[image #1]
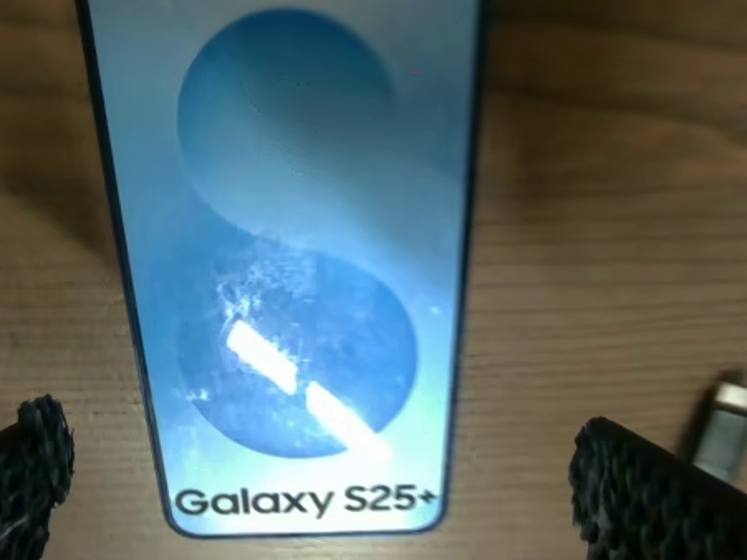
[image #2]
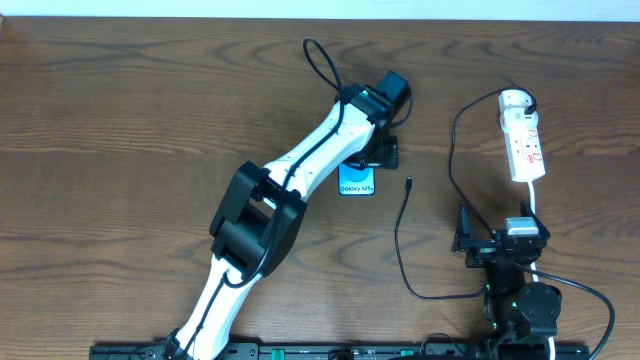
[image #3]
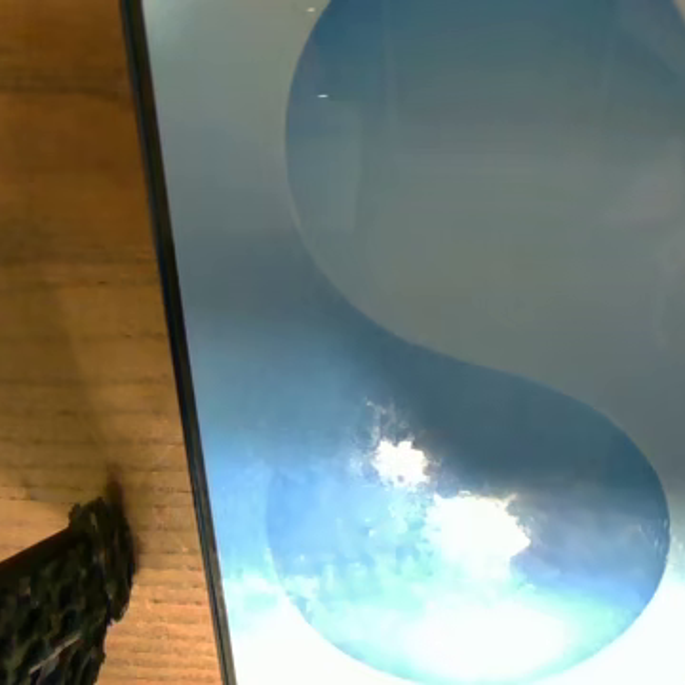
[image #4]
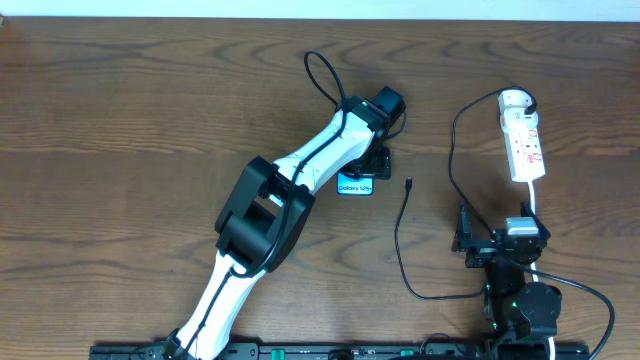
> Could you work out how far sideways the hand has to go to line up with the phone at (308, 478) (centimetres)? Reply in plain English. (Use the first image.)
I need to move sideways to line up with the phone at (308, 478), and the move is 0.2 cm to the left.
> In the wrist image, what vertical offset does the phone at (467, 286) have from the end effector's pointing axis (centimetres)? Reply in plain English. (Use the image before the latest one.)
In the gripper's own frame, the phone at (467, 286)'s up/down displacement from the approach line is 4.6 cm up.
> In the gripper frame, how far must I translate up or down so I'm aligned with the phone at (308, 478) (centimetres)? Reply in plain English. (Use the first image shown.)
Looking through the wrist camera, the vertical separation between the gripper's forward line and the phone at (308, 478) is 3.6 cm down.
